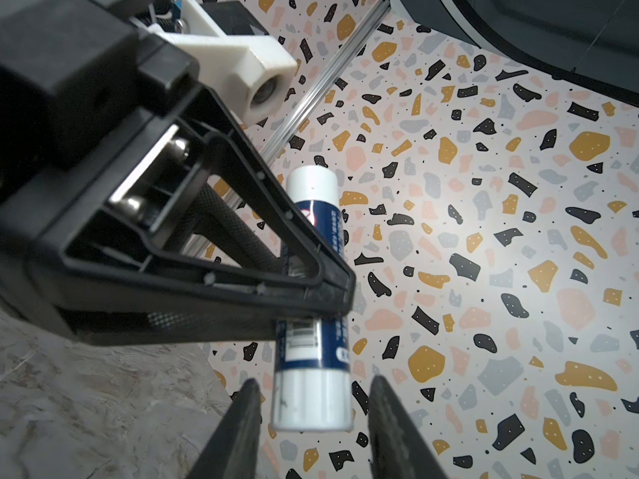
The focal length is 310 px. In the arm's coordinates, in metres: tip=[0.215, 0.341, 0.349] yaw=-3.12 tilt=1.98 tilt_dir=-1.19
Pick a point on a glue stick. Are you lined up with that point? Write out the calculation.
Glue stick: at (311, 380)
Where the gripper would land if it went straight down: (312, 392)
Gap right in the picture ≈ -0.003 m
Gap up in the picture ≈ -0.002 m
Picture right, in the arm's axes = (cos(yaw), sin(yaw)) = (cos(-3.12), sin(-3.12)) = (-1.000, -0.022)
Picture up, in the arm's axes = (-sin(yaw), cos(yaw)) = (0.022, -1.000)
Move = gap right × picture right + gap up × picture up = -0.003 × (-1.000, -0.022) + (-0.002) × (0.022, -1.000) = (0.003, 0.002) m
New position = tip + move = (0.215, 0.341) + (0.003, 0.002) = (0.218, 0.343) m
Length of the move = √(0.003² + 0.002²) = 0.004 m
Lined up (within 0.02 m)? 0.004 < 0.02, so yes
